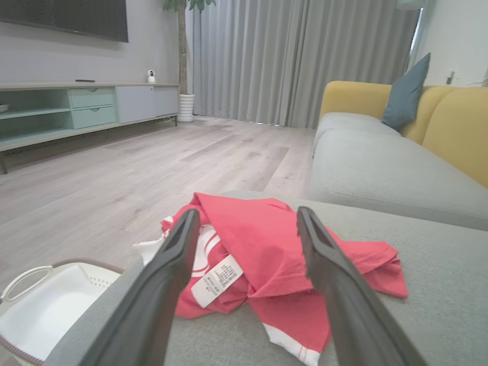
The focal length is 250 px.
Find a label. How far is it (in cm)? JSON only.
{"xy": [223, 275], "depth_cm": 25.7}
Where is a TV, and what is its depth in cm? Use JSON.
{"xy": [94, 18], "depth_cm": 208.9}
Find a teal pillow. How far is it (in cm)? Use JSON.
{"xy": [399, 115], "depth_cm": 173.3}
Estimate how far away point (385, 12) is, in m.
3.003
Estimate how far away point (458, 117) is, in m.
1.135
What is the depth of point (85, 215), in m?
1.121
